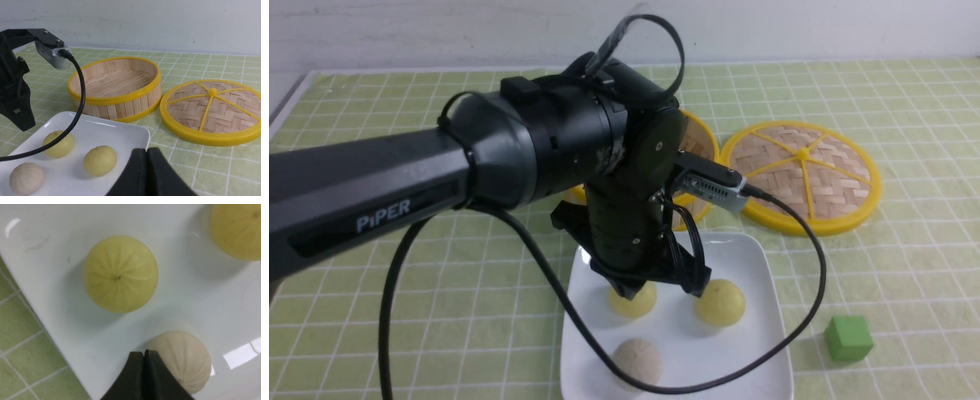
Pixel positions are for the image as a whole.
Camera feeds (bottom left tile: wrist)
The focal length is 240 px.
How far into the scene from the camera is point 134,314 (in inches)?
8.07

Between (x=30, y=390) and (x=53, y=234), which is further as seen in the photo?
(x=30, y=390)

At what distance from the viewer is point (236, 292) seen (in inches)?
7.71

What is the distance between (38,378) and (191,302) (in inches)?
6.23

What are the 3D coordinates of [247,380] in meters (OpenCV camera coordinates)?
(0.100, 0.066, 0.208)

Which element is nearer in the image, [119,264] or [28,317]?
[119,264]

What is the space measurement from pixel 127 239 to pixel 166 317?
0.239 ft

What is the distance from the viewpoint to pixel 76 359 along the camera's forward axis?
21.3 cm

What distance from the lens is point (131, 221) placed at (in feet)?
0.62

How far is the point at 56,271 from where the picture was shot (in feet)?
0.66

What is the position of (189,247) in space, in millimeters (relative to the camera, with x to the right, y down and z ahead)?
(46, -42, 191)

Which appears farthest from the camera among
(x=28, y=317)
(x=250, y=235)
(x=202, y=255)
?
(x=28, y=317)

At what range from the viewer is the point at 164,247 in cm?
19.1

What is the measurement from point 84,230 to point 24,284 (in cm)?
6.3

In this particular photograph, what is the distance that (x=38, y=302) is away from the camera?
0.646 ft

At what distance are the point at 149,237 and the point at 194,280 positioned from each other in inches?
1.94

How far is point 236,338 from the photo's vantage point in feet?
0.67

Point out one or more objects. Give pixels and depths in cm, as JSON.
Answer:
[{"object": "plate", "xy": [38, 245], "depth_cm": 19.4}]
